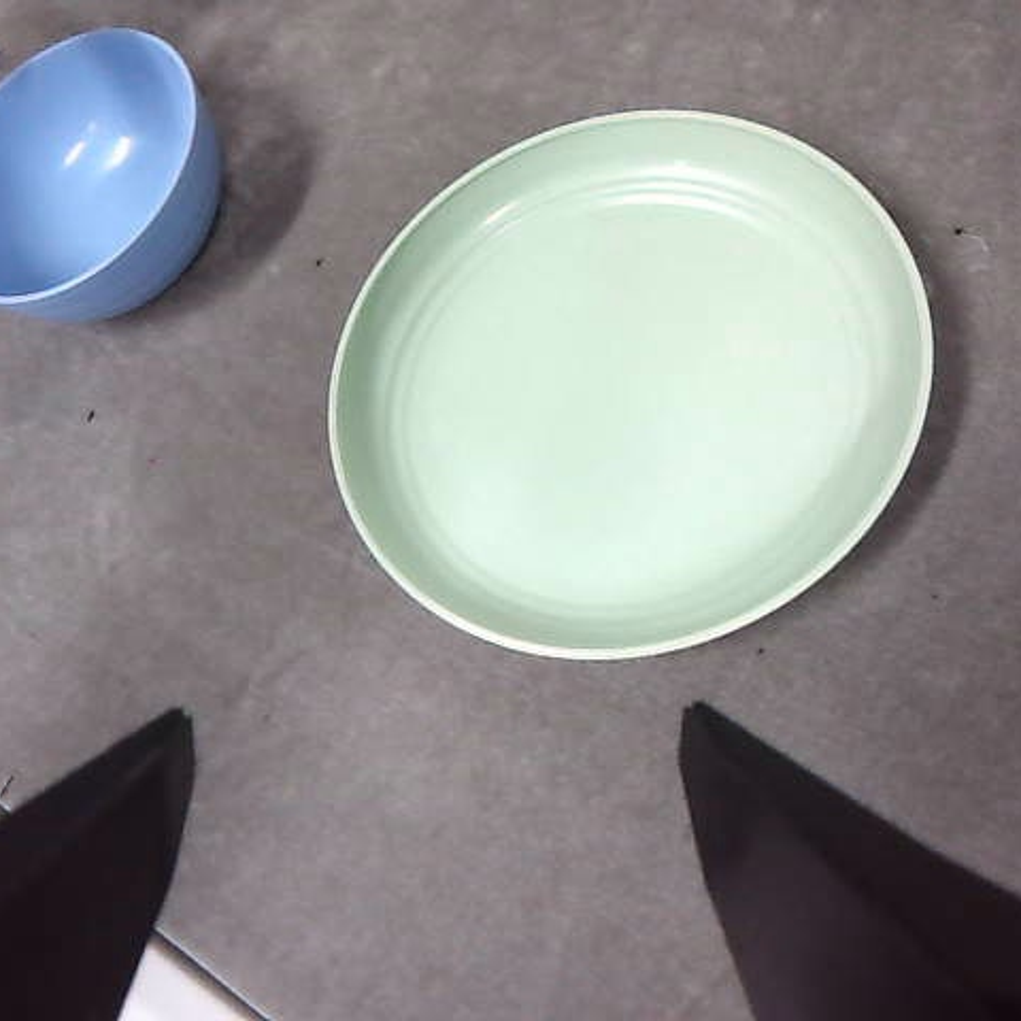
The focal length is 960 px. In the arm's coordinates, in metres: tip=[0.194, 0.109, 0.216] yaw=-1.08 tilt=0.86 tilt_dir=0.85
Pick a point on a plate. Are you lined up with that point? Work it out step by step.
Plate: at (634, 383)
Spot straight below the gripper: (682, 854)
Error right in the picture ≈ -0.001 m
Error up in the picture ≈ 0.158 m
Picture right, in the arm's axes = (cos(yaw), sin(yaw)) = (cos(-1.08), sin(-1.08)) = (0.471, -0.882)
Picture up, in the arm's axes = (-sin(yaw), cos(yaw)) = (0.882, 0.471)
Move = error right × picture right + error up × picture up = -0.001 × (0.471, -0.882) + 0.158 × (0.882, 0.471) = (0.139, 0.075) m
Target = tip + move = (0.194, 0.109) + (0.139, 0.075) = (0.333, 0.184) m
Length of the move = √(0.139² + 0.075²) = 0.158 m
Lined up (within 0.02 m)? 0.158 ≥ 0.02, so no
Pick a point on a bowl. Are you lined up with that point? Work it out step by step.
Bowl: at (69, 173)
Spot straight below the gripper: (682, 854)
Error right in the picture ≈ -0.253 m
Error up in the picture ≈ 0.309 m
Picture right, in the arm's axes = (cos(yaw), sin(yaw)) = (cos(-1.08), sin(-1.08)) = (0.471, -0.882)
Picture up, in the arm's axes = (-sin(yaw), cos(yaw)) = (0.882, 0.471)
Move = error right × picture right + error up × picture up = -0.253 × (0.471, -0.882) + 0.309 × (0.882, 0.471) = (0.153, 0.369) m
Target = tip + move = (0.194, 0.109) + (0.153, 0.369) = (0.347, 0.478) m
Length of the move = √(0.153² + 0.369²) = 0.399 m
Lined up (within 0.02 m)? 0.399 ≥ 0.02, so no
